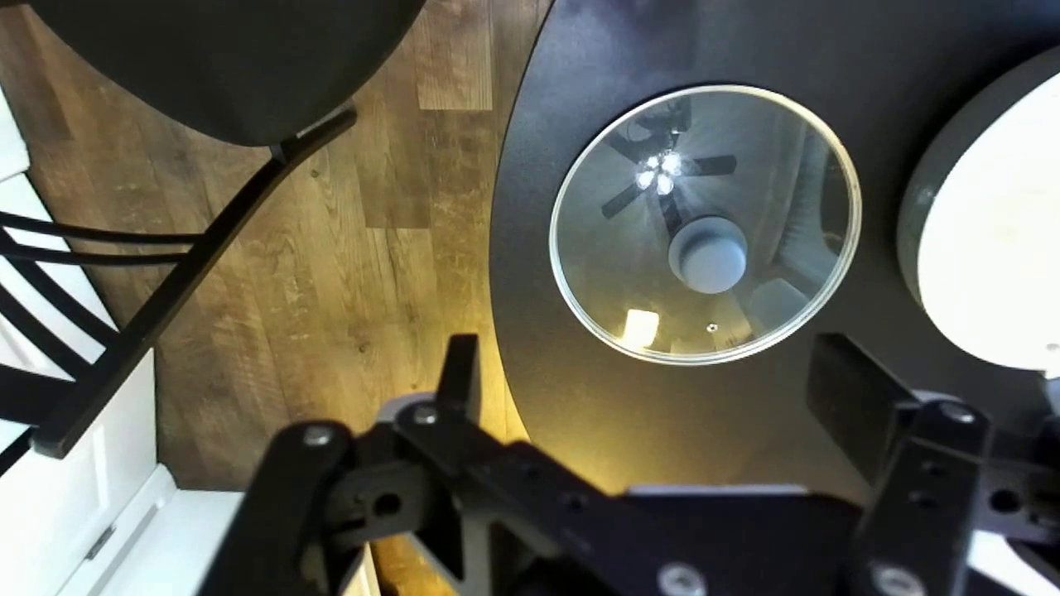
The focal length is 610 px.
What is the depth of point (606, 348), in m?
0.61
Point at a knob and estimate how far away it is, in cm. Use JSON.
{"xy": [709, 254], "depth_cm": 50.3}
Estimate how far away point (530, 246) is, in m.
0.56
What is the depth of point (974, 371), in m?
0.59
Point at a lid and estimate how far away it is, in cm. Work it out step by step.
Pixel: (630, 273)
Edge pixels: (550, 225), (860, 225)
Size in pixels = 860 - 550 = 310 px
Real size: about 26.9 cm
Distance from the camera = focal length * real size / size in pixels = 610 * 26.9 / 310 = 52.9 cm
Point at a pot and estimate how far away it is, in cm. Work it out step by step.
Pixel: (993, 241)
Edge pixels: (978, 94), (978, 358)
Size in pixels = 358 - 94 = 264 px
Real size: about 21.6 cm
Distance from the camera = focal length * real size / size in pixels = 610 * 21.6 / 264 = 49.9 cm
